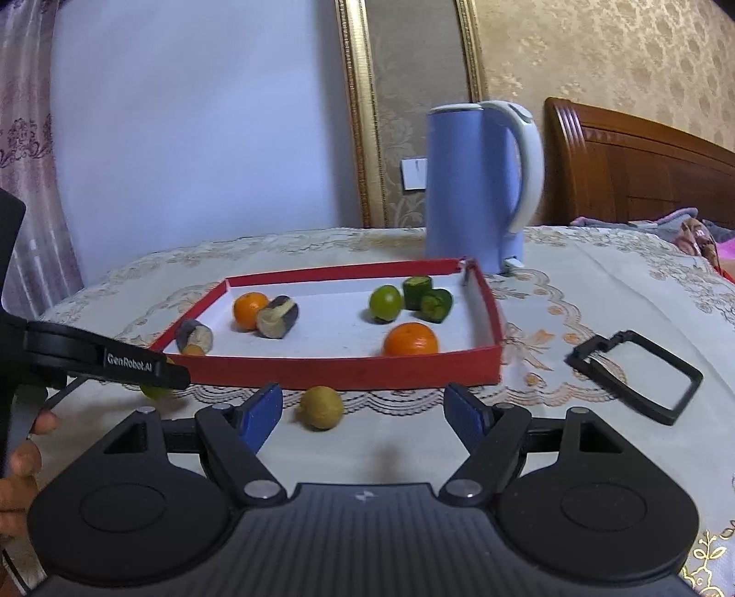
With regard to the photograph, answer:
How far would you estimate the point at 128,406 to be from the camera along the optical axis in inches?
10.02

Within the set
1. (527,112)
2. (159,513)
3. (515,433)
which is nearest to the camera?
(159,513)

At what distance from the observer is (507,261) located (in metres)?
0.429

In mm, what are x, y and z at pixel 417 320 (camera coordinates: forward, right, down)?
(346, 54, 15)

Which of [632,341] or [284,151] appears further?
[284,151]

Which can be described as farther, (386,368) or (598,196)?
(598,196)

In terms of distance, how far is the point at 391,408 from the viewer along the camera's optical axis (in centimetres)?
23.9

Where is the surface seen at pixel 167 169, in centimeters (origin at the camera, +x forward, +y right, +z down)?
(98.7, -68.4, -47.6)

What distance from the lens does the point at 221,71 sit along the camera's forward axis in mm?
864

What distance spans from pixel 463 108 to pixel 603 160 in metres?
0.843

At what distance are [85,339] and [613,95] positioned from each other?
1495mm

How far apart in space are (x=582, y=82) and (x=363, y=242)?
103.2 cm

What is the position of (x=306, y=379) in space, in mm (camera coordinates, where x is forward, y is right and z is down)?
(256, -44, 56)

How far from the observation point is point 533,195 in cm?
35.8

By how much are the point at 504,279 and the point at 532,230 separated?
0.281m

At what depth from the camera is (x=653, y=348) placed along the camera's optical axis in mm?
233

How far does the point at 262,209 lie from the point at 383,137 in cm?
45.1

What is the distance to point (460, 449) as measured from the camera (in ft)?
0.636

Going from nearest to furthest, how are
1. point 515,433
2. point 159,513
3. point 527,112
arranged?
point 159,513
point 515,433
point 527,112

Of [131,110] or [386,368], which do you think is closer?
[386,368]

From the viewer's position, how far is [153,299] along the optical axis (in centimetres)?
50.9

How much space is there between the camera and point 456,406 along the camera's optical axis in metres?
0.117

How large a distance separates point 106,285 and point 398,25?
1.056 meters
